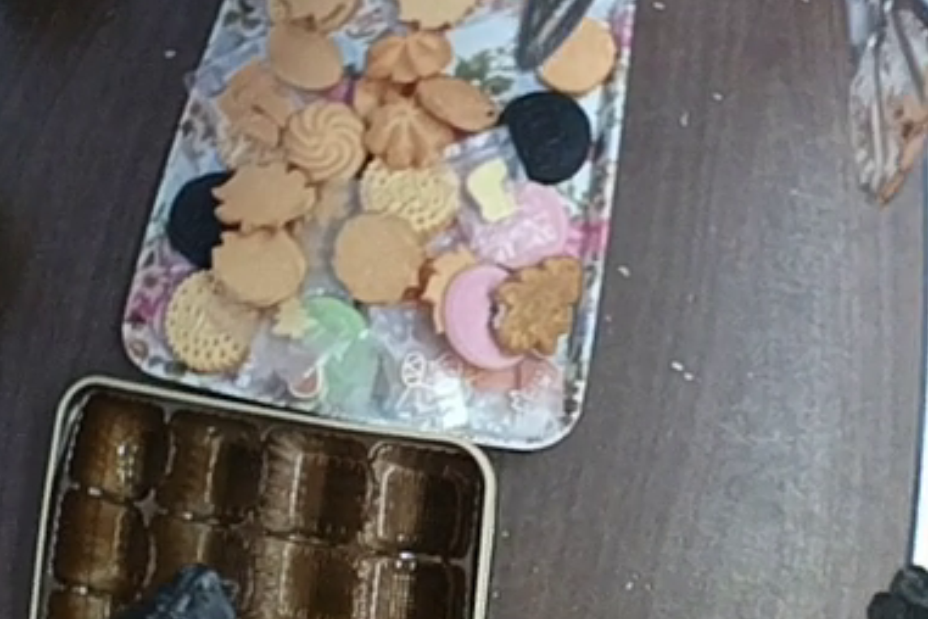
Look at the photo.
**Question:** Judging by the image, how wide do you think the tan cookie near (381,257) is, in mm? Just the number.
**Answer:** 39

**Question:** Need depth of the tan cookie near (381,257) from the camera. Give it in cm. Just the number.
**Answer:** 34.6

